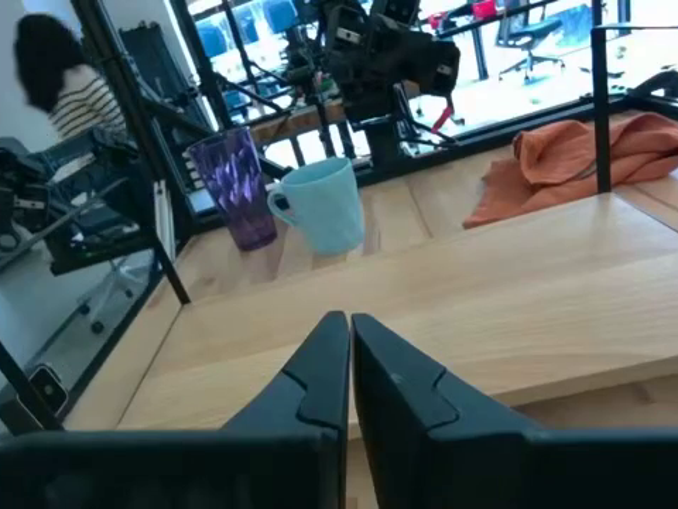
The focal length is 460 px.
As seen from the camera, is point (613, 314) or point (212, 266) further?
point (212, 266)

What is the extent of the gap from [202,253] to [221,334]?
1.117 feet

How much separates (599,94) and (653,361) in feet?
0.81

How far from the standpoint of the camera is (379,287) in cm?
37.6

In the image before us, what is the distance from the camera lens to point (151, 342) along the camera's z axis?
0.50m

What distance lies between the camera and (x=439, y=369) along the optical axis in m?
0.08

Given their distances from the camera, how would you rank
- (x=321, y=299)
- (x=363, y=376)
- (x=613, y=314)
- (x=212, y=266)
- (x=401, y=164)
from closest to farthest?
(x=363, y=376), (x=613, y=314), (x=321, y=299), (x=212, y=266), (x=401, y=164)

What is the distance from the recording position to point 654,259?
30.8 centimetres

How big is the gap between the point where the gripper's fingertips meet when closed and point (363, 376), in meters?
0.02

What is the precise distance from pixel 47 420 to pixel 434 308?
349 millimetres

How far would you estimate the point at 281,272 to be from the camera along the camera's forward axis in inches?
21.93

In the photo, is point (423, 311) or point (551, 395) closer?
point (551, 395)

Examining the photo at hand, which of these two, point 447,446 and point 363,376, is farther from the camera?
point 363,376

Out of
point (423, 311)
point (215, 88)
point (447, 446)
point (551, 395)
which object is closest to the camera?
point (447, 446)

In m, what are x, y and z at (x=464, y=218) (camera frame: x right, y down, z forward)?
(0.145, -0.042, 0.543)

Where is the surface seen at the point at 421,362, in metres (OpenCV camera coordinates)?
(0.014, 0.019, 0.080)

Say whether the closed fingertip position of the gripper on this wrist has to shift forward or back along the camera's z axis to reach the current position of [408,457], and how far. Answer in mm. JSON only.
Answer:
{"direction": "back", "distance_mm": 42}

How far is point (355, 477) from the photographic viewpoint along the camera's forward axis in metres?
0.28

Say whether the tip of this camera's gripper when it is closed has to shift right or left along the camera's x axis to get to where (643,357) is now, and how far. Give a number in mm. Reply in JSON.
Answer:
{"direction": "right", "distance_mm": 151}

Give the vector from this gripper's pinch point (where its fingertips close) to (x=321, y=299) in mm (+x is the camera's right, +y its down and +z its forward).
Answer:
(-20, 19, 276)

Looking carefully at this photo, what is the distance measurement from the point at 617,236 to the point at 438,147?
0.43m

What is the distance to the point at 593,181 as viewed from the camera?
50.1cm

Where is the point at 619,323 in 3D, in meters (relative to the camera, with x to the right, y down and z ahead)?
(0.159, 0.039, 0.267)

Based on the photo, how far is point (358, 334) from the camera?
0.302ft

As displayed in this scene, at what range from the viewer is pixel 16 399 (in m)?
0.38

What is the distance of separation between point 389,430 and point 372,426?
0.01 metres

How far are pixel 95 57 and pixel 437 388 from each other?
2.530 feet
